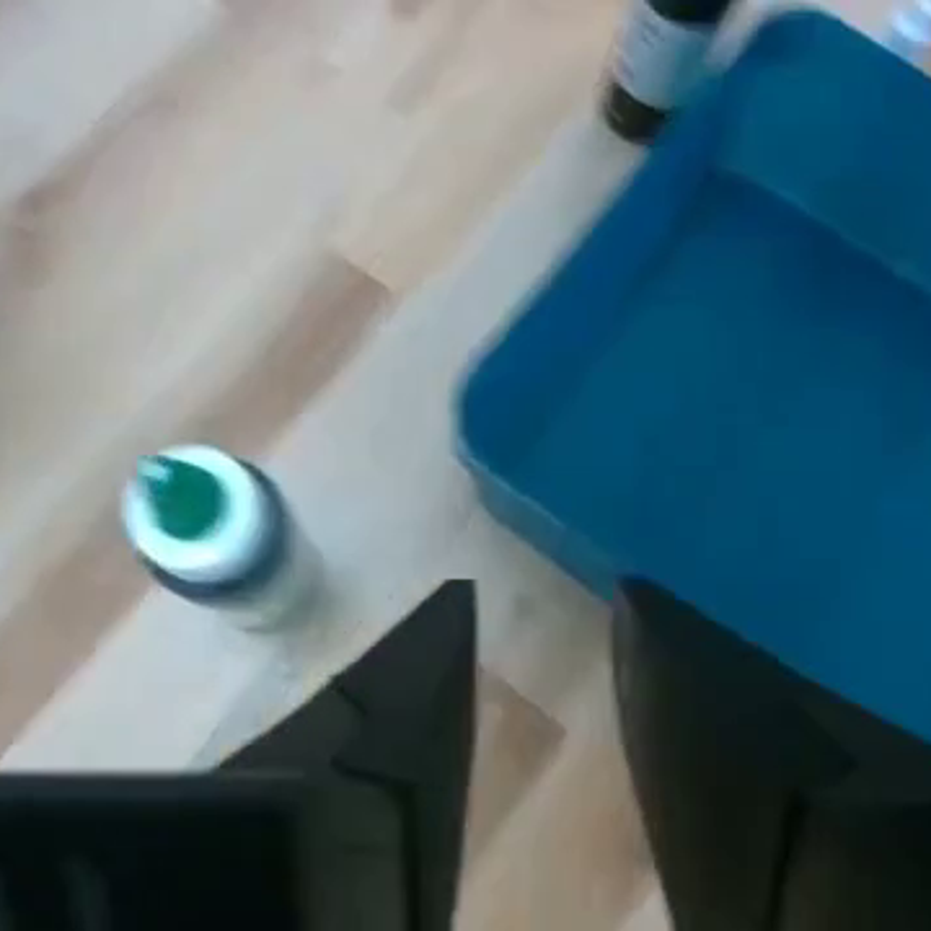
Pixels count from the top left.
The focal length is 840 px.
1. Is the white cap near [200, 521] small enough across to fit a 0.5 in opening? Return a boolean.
False
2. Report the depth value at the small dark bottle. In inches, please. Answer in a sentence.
The range from the camera to the small dark bottle is 11.5 in.
